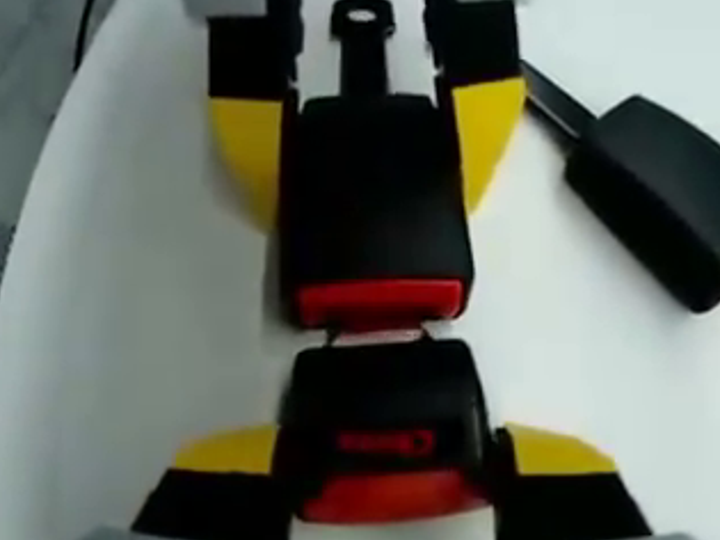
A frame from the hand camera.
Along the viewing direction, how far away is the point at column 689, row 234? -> 0.123 meters from the camera.
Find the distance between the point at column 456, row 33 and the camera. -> Close to 0.110 meters.
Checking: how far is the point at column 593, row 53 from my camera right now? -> That's 0.189 meters.
